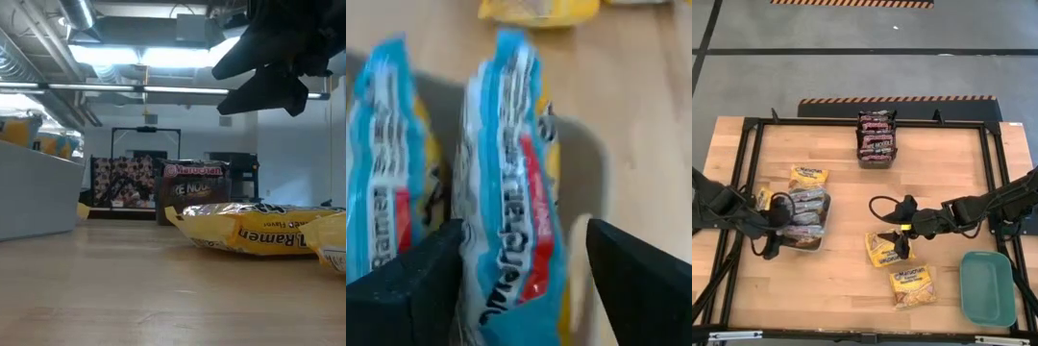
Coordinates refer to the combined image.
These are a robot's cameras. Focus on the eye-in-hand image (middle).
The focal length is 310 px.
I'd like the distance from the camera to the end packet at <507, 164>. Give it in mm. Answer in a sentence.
The end packet at <507, 164> lies at roughly 96 millimetres from the camera.
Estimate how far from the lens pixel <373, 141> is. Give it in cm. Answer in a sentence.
The estimated depth of pixel <373, 141> from the camera is 9.6 centimetres.
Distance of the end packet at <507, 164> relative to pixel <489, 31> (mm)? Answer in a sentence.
distance from pixel <489, 31> to the end packet at <507, 164> is roughly 236 millimetres
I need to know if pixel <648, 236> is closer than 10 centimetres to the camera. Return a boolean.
false
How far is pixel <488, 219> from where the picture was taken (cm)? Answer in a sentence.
The z-distance from the camera to pixel <488, 219> is 9.1 centimetres.
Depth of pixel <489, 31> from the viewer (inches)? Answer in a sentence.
Looking through the camera, pixel <489, 31> is about 11.4 inches away.
